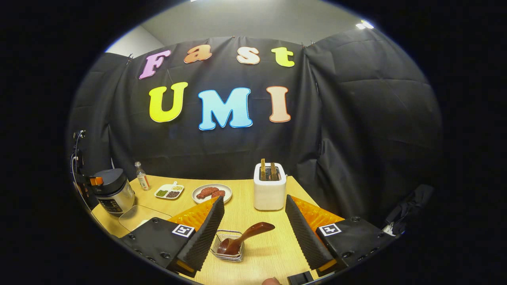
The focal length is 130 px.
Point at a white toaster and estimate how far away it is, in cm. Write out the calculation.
Pixel: (269, 192)
Edge pixels: (253, 185), (286, 185)
Apparent size = 286 - 253 = 33 px
Physical size ≈ 11.7 cm
Distance from the camera = focal length × physical size / apparent size = 130 × 11.7 / 33 = 46.1 cm
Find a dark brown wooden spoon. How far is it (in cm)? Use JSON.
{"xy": [243, 236], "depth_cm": 19.8}
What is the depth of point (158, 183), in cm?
65.2
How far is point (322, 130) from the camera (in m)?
0.914
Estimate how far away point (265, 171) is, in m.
0.513
